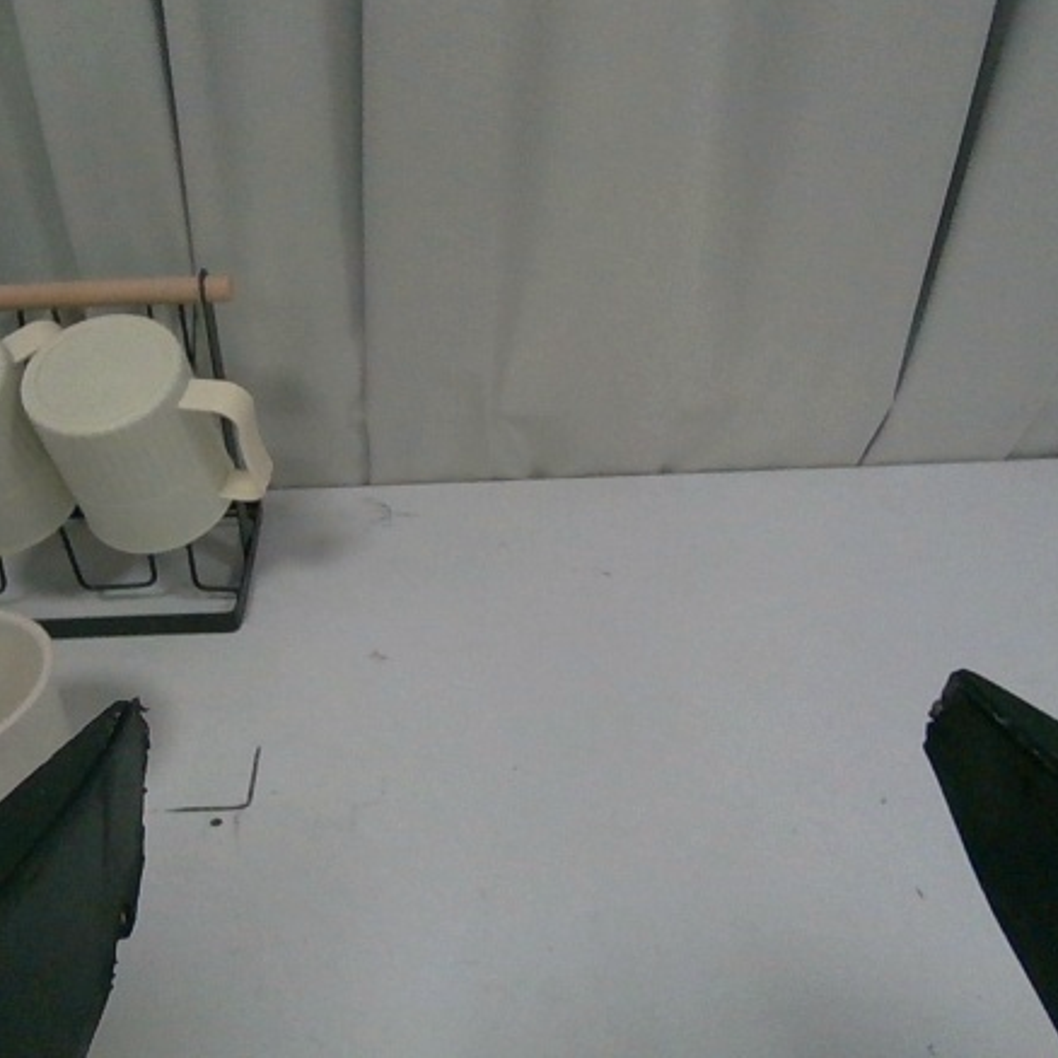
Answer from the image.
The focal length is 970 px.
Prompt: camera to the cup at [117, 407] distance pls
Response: ~42.7 cm

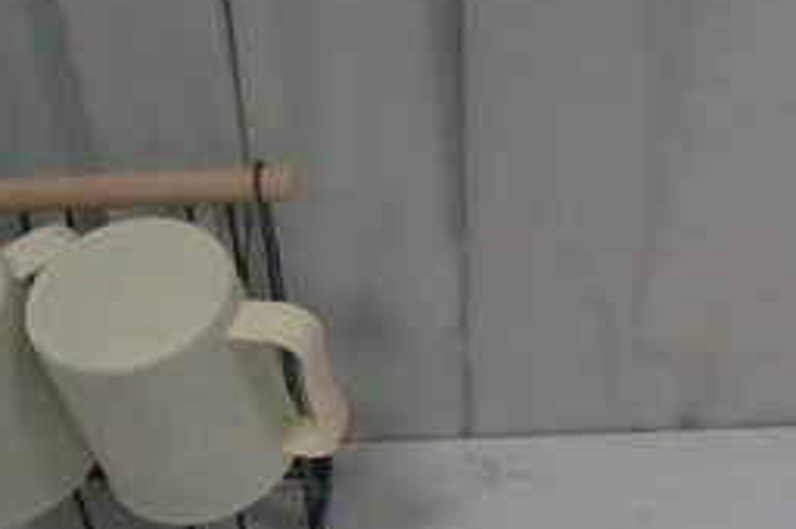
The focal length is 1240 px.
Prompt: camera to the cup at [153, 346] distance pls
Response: ~42.6 cm

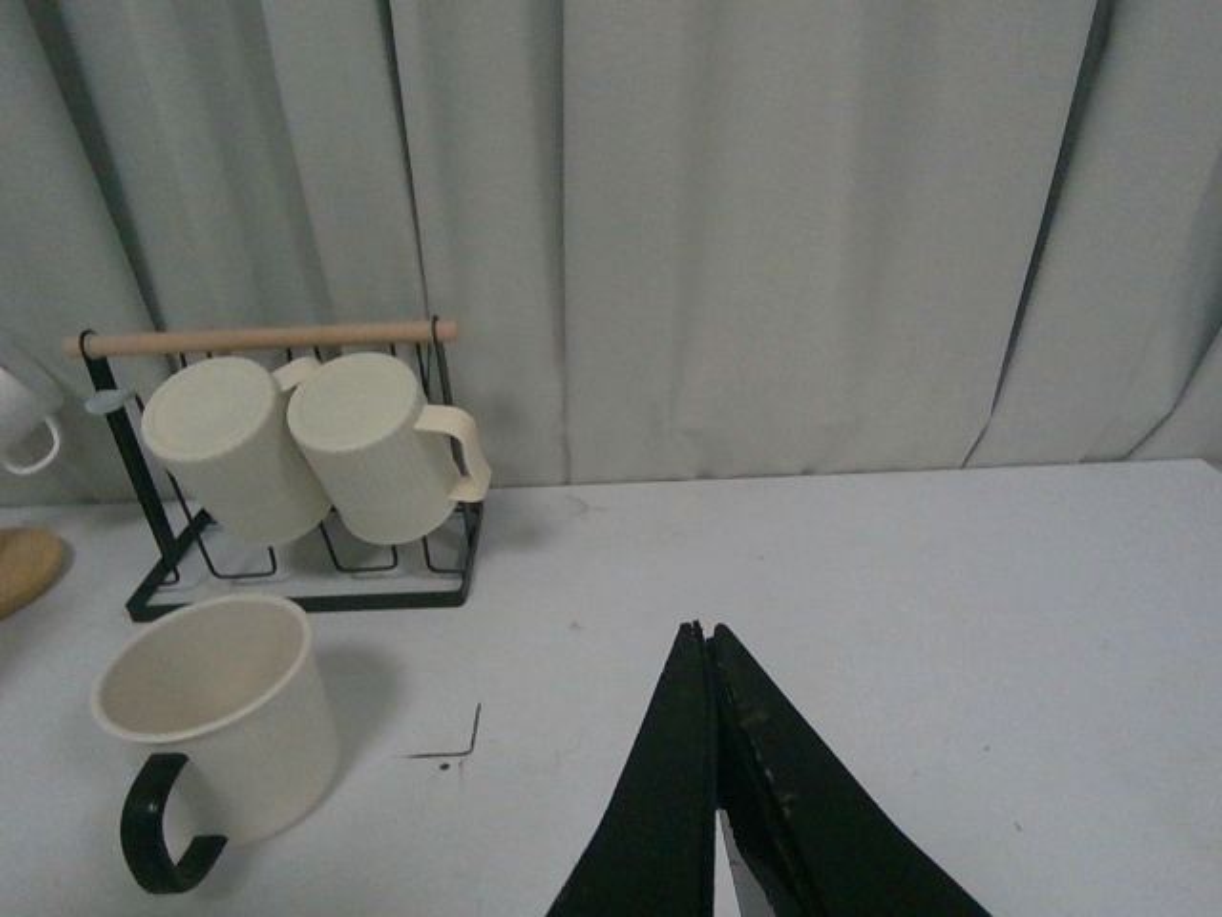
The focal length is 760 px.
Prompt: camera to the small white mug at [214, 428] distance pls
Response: ~41.7 cm

